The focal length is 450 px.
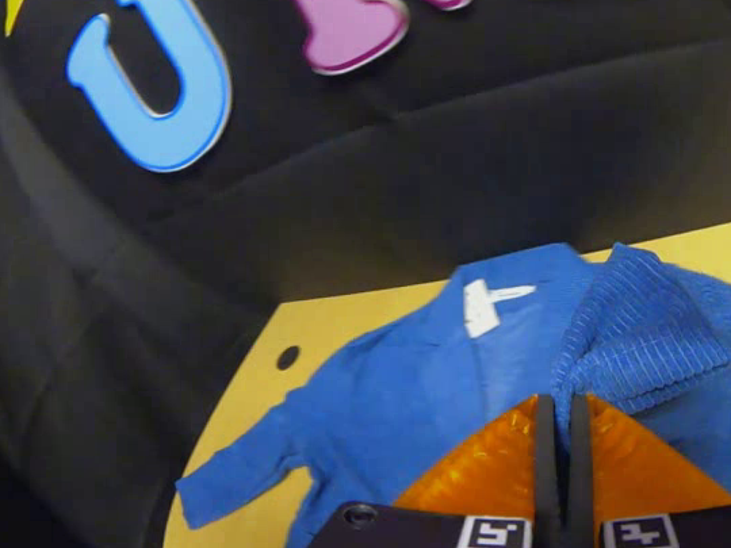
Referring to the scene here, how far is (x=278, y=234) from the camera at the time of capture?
63.2cm

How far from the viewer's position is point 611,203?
1.233 feet

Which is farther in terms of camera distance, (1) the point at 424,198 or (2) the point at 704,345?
(1) the point at 424,198

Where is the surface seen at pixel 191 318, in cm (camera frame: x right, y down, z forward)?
(-38.4, 11.4, 87.4)

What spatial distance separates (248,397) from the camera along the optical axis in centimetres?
67.0

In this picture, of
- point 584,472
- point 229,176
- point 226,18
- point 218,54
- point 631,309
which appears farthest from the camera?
point 229,176

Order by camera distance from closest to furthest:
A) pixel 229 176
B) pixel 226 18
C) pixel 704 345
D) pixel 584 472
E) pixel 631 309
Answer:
pixel 584 472, pixel 704 345, pixel 631 309, pixel 226 18, pixel 229 176

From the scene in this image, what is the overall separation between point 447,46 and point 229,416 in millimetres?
658

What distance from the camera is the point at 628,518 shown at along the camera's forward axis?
0.06 meters

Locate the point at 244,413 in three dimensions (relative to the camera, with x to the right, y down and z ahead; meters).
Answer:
(-0.212, 0.244, 0.641)

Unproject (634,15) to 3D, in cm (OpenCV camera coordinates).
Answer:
(17.4, -21.4, 21.3)

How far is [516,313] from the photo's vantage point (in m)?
0.44

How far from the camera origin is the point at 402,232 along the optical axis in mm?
533

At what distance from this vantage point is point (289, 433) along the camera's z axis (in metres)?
0.52

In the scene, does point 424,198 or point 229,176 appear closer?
point 424,198

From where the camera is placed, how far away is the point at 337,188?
508 millimetres

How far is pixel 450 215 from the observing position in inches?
18.89

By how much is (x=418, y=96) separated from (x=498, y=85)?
7.6 cm

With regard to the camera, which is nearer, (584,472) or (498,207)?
(584,472)

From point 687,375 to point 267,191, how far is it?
0.53 m

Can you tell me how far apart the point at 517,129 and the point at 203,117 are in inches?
14.78

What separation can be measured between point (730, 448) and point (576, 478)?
5.68 inches

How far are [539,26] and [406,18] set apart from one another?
0.362 ft
